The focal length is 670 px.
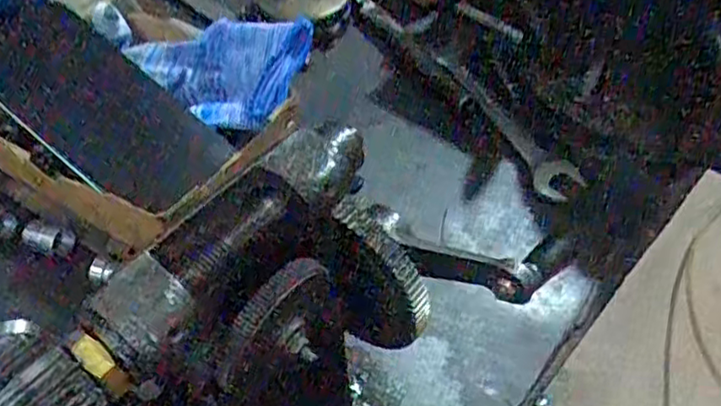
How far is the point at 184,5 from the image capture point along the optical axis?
0.545 m

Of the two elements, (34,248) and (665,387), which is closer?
(34,248)

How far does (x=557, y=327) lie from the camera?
38.2 cm

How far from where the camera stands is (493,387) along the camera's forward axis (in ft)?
1.172

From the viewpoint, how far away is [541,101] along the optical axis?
0.378 meters

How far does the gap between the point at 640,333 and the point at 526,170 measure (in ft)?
2.003

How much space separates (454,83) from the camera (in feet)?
1.704

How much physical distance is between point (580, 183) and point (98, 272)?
314 mm

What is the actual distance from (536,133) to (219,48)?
206 millimetres

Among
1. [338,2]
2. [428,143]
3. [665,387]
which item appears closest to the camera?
[428,143]

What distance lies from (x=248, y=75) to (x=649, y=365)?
0.831 m

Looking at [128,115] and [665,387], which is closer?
[128,115]

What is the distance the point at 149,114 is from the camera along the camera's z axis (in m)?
0.406

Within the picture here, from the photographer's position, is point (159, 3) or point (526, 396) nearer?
point (526, 396)

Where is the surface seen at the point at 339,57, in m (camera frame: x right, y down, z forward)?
(-0.016, -0.111, 0.511)

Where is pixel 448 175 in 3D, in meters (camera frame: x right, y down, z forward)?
(0.057, -0.018, 0.435)

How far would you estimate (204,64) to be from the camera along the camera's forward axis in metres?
0.427

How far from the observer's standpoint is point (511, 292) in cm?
25.6

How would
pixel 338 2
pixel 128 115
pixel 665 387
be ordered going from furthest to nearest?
pixel 665 387 → pixel 338 2 → pixel 128 115

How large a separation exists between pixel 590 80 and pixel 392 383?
185 millimetres

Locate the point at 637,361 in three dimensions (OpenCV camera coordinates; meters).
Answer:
(0.411, 0.235, 0.991)

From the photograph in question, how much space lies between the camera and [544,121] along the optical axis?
0.397 metres

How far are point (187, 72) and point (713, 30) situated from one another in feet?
1.018
